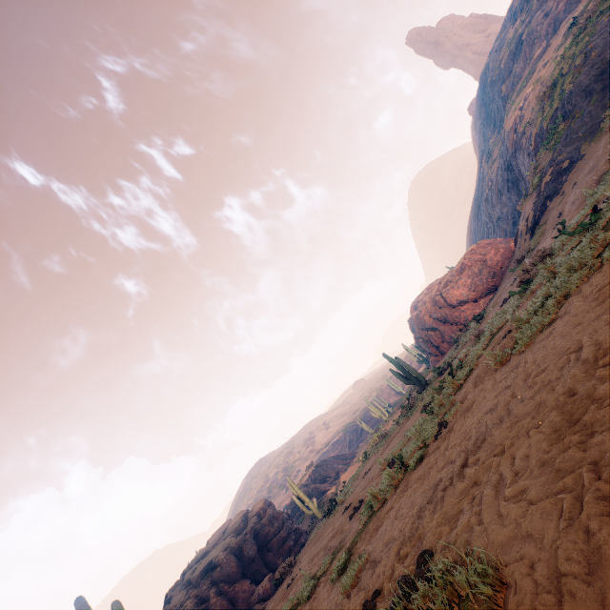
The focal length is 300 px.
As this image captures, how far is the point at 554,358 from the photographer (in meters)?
3.77

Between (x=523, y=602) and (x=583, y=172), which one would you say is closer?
(x=523, y=602)

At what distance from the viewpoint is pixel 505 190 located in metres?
38.0

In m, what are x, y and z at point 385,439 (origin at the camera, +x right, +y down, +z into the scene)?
(4.29, 7.18, 16.23)

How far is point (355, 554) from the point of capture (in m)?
5.91

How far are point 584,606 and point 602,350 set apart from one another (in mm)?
2251

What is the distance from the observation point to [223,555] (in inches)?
651

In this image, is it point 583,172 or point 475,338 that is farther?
point 583,172

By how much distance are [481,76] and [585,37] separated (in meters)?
51.0

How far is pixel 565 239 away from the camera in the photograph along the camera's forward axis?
8984 millimetres

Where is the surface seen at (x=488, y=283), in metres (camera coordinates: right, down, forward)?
(12.96, -1.52, 21.55)

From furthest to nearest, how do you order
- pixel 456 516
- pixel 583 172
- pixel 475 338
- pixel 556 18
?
pixel 556 18 → pixel 583 172 → pixel 475 338 → pixel 456 516

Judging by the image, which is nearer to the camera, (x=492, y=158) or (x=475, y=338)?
(x=475, y=338)

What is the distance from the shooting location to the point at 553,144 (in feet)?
62.8

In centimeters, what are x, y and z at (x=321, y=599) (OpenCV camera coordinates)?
(31, 552, 570)

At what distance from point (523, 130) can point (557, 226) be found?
68.2 feet

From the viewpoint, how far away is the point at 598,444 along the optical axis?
202 centimetres

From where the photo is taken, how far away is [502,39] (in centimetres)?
5472

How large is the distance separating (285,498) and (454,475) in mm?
64322

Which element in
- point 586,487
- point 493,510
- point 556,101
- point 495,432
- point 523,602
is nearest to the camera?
point 523,602

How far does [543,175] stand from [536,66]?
28781 mm

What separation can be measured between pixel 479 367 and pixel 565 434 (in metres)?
5.98

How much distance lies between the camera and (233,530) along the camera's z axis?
19.8 metres
